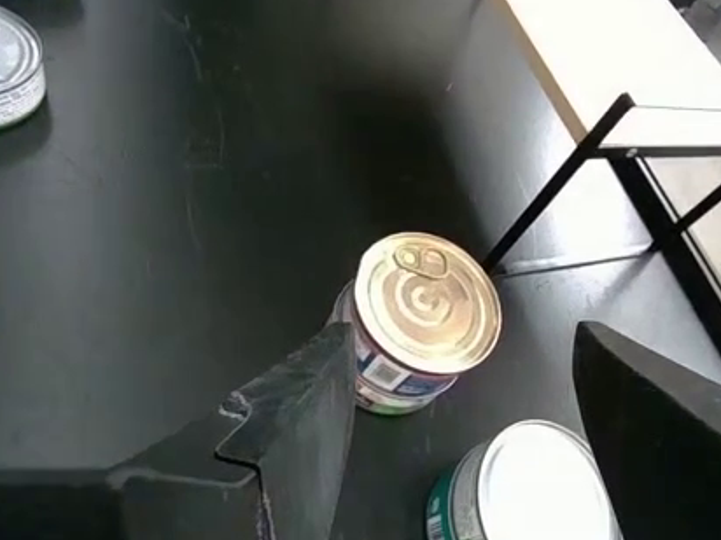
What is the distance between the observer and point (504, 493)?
0.274 m

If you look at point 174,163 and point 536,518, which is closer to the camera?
point 536,518

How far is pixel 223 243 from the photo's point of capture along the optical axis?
0.378 meters

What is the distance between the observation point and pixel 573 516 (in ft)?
0.915

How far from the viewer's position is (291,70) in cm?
48.9

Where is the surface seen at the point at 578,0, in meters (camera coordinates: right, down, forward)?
(0.161, -0.200, 0.401)

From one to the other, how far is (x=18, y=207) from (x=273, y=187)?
0.152 metres

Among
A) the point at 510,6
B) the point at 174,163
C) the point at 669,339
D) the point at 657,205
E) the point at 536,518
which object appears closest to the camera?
the point at 536,518

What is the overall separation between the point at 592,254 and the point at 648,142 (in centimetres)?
16.5

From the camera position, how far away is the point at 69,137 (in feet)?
1.274

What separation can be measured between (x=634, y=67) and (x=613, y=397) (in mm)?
363

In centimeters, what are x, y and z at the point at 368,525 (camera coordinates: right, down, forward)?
(0.5, 13.8, 31.1)

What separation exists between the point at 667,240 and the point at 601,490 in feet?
0.978

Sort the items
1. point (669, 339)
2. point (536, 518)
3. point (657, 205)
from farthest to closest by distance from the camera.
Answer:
point (657, 205)
point (669, 339)
point (536, 518)

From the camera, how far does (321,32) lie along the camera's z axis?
1.744 ft

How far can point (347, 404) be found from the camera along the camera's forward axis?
0.096m

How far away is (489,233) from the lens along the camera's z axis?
1.497 ft

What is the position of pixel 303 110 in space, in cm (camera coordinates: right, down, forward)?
(-4.5, -12.9, 46.7)

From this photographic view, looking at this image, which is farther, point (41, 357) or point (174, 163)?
point (174, 163)

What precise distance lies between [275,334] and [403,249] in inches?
3.78

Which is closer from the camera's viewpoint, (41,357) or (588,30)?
(41,357)

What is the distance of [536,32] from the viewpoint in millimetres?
356

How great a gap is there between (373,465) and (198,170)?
22.8 cm
